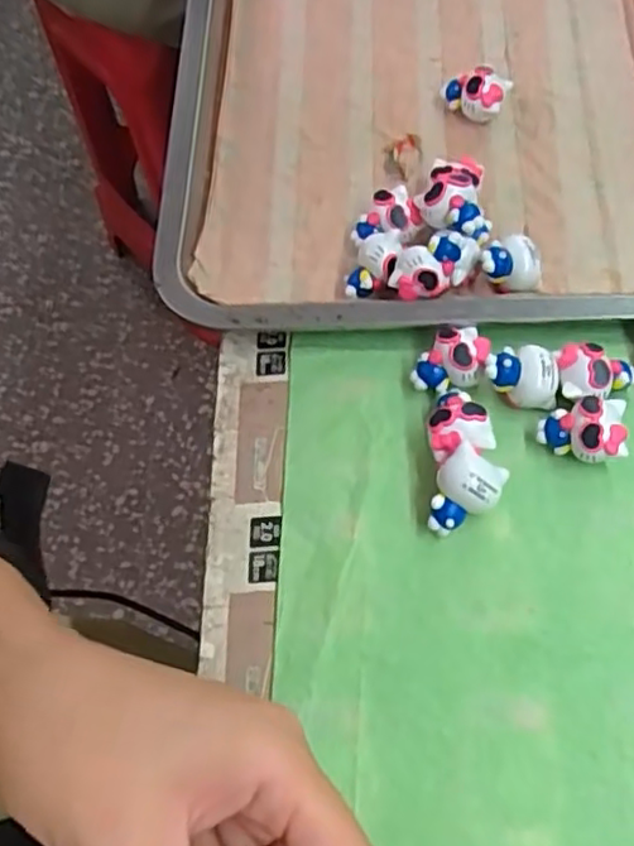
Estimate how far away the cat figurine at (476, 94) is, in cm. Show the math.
Edge pixels: (447, 80), (498, 115)
Real size ≈ 3.1 cm
Size in the image = √((498 − 447)² + (115 − 80)²) = 62 px
Focal length ≈ 760 px
Distance from the camera = focal length × real size / size in the image = 760 × 3.1 / 62 = 38.0 cm
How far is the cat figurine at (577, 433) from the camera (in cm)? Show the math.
Edge pixels: (536, 430), (628, 430)
Real size ≈ 3.7 cm
Size in the image = 628 − 536 = 92 px
Distance from the camera = focal length × real size / size in the image = 760 × 3.7 / 92 = 30.6 cm
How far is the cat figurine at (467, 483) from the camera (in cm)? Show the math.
Edge pixels: (486, 458), (433, 533)
Real size ≈ 3.5 cm
Size in the image = √((486 − 433)² + (533 − 458)²) = 92 px
Distance from the camera = focal length × real size / size in the image = 760 × 3.5 / 92 = 28.9 cm
